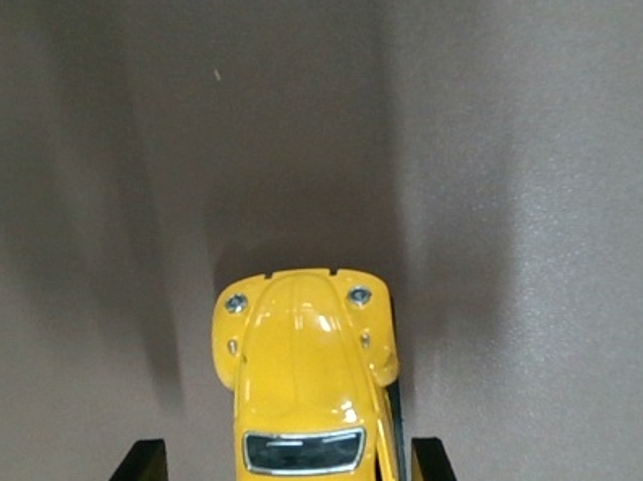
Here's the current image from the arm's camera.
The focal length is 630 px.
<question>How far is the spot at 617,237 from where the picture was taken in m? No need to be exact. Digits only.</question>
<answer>0.16</answer>
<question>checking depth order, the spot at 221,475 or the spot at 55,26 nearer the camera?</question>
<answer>spot at 55,26</answer>
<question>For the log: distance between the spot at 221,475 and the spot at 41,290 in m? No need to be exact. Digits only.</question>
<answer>0.08</answer>
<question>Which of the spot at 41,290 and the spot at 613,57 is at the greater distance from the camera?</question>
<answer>spot at 41,290</answer>
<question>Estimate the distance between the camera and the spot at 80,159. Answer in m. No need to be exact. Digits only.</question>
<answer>0.17</answer>
